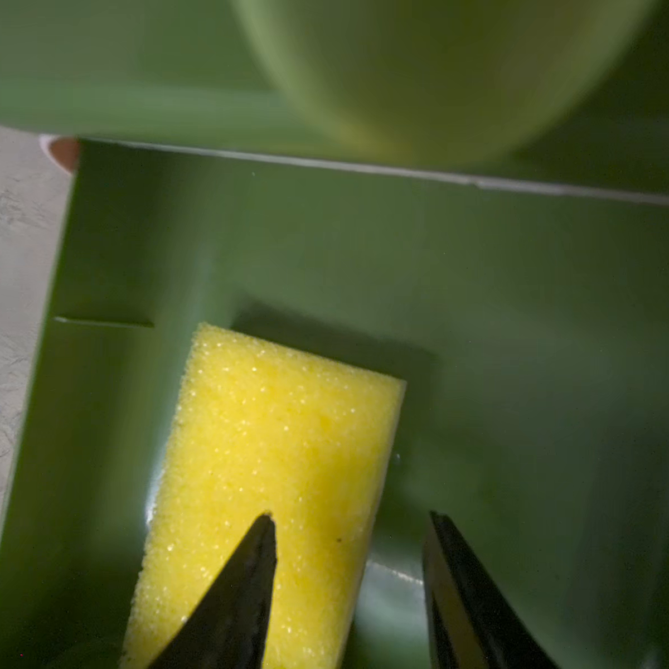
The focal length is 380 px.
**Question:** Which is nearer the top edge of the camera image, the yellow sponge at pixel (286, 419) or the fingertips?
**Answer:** The yellow sponge at pixel (286, 419).

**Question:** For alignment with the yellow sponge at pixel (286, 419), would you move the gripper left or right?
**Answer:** Left.

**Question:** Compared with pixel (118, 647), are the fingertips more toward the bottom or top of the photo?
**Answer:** Top.

